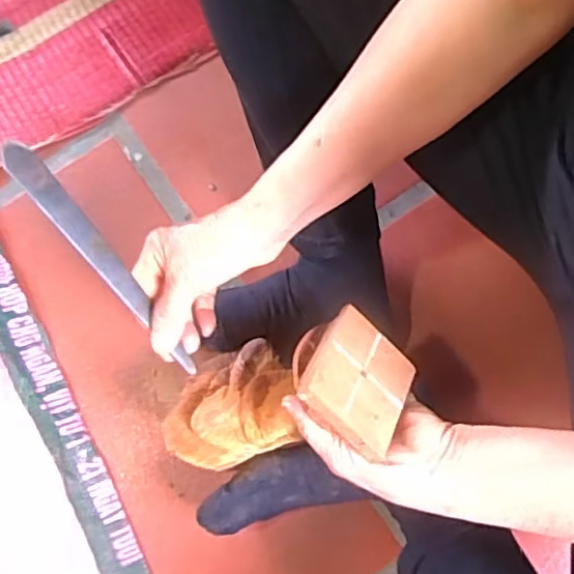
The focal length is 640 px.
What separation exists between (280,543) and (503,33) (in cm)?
43.1

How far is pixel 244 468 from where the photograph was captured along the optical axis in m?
0.520

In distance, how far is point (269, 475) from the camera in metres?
0.508

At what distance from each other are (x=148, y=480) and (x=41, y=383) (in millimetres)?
130

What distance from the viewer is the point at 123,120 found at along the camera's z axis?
0.672m

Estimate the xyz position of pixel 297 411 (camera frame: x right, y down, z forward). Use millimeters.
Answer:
(7, 86, 445)

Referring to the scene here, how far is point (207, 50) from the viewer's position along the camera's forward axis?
681 millimetres

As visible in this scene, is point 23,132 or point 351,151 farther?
point 23,132

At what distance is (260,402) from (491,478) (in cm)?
18.2

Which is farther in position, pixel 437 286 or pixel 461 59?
pixel 437 286

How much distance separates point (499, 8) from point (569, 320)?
0.671ft

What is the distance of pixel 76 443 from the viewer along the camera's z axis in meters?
0.575

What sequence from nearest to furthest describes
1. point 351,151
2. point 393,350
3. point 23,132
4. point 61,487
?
point 351,151
point 393,350
point 61,487
point 23,132

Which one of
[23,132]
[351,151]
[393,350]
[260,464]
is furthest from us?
[23,132]

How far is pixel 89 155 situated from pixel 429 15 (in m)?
0.419

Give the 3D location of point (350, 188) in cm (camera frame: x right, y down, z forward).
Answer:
(4.2, -6.6, 42.6)

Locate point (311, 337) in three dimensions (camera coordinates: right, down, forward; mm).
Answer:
(17, 34, 443)

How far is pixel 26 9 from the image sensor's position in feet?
2.296

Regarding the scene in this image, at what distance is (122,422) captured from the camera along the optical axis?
23.35 inches

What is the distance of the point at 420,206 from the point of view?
631mm

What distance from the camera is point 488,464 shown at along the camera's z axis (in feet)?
1.281

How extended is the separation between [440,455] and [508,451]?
0.042 m

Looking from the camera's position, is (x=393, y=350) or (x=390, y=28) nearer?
(x=390, y=28)
